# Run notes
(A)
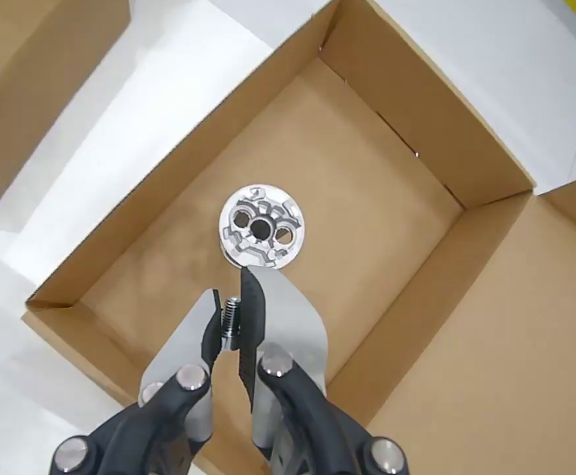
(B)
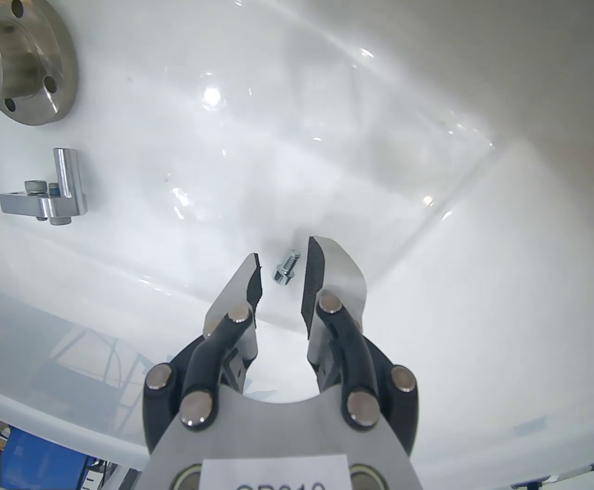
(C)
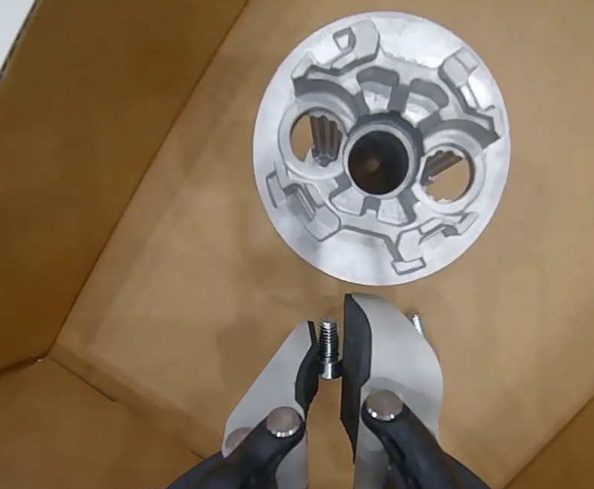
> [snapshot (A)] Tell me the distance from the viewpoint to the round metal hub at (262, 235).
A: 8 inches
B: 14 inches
A
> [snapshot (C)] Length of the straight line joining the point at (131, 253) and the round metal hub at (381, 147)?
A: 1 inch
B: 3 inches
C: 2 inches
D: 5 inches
D
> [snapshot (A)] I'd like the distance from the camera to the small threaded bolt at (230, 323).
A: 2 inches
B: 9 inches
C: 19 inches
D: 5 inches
D
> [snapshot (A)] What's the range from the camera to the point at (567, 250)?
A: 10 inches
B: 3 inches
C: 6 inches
A
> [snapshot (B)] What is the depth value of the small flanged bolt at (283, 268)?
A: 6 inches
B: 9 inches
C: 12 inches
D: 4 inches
A
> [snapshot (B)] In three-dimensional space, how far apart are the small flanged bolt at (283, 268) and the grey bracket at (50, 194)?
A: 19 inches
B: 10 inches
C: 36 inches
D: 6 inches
D
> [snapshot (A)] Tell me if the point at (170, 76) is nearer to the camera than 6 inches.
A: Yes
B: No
B
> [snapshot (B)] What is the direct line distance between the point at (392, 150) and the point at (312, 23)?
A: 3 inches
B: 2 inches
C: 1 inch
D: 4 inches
A
